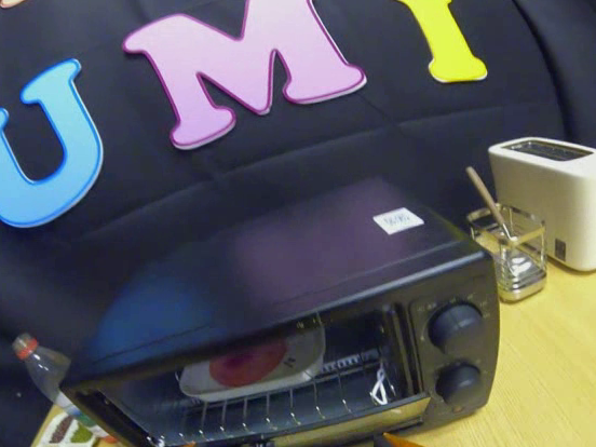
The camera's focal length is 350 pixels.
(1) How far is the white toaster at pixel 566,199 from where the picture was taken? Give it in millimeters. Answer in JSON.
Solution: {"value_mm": 345}
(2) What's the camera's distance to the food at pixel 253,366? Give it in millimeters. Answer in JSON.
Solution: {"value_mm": 270}
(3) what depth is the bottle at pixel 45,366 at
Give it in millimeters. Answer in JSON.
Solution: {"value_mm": 282}
